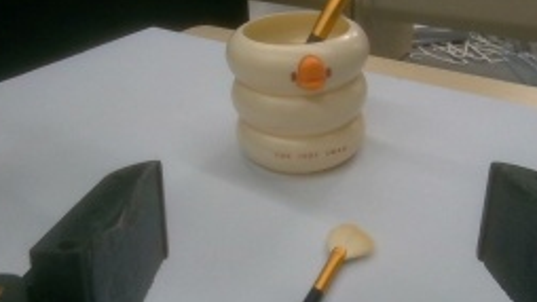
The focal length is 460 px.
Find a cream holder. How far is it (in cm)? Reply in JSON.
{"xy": [299, 89], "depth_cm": 30.2}
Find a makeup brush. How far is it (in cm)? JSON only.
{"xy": [352, 246], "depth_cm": 27.0}
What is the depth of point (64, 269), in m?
0.07
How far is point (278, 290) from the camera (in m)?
0.26
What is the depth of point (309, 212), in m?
0.31
